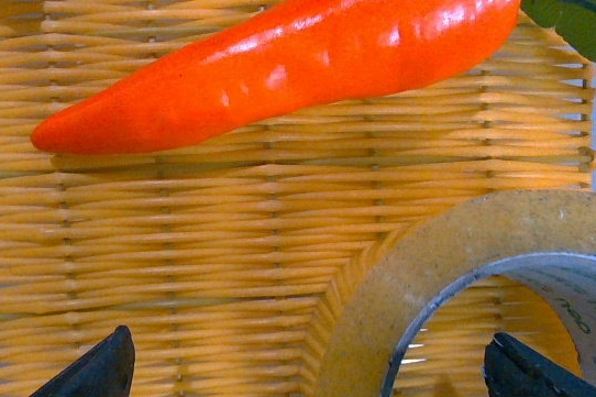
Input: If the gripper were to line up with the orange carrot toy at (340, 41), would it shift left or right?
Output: I'd say right.
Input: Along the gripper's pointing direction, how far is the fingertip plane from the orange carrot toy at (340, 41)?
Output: 4.9cm in the pointing direction.
